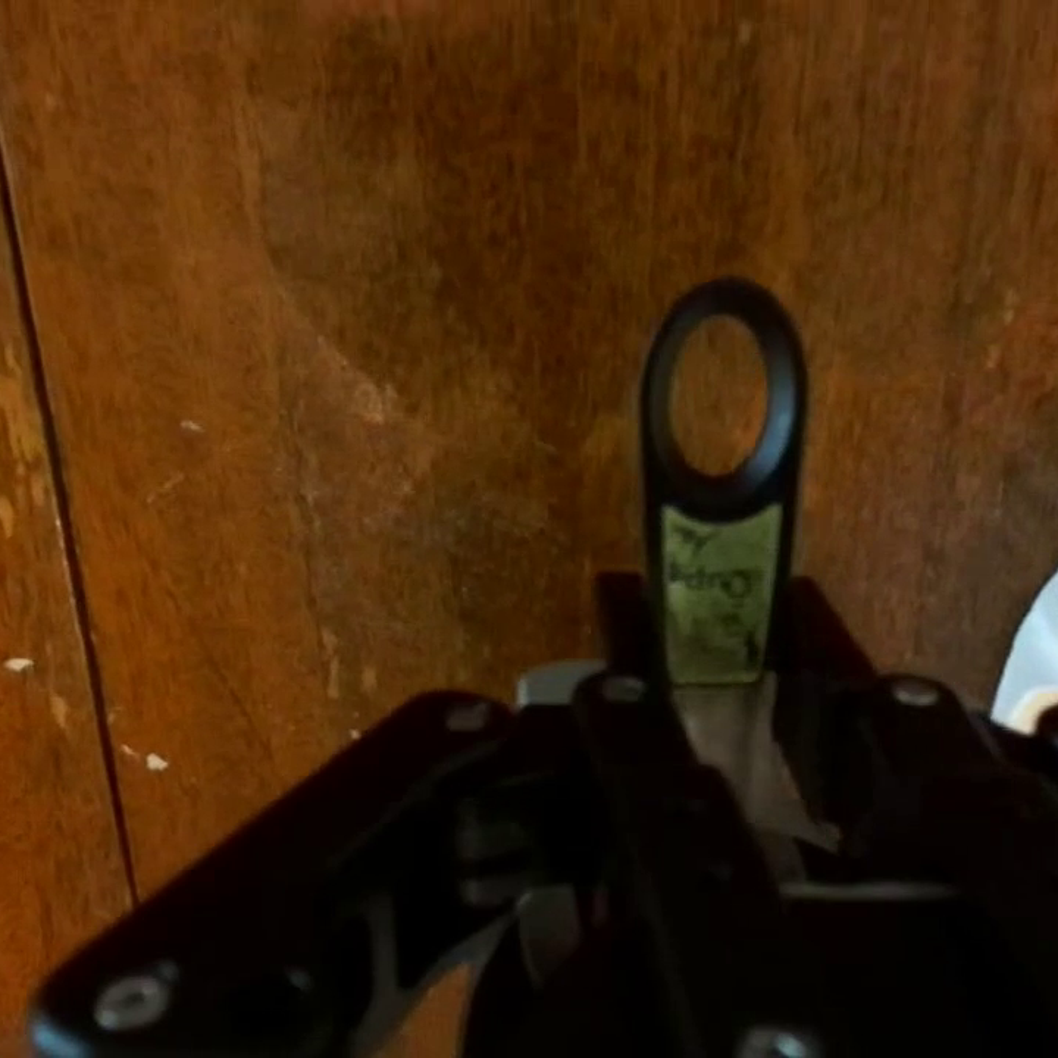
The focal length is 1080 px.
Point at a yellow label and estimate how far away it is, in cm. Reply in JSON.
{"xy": [722, 556], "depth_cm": 15.6}
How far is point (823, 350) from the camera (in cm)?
23.9
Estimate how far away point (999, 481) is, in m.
0.254
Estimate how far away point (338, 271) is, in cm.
22.6
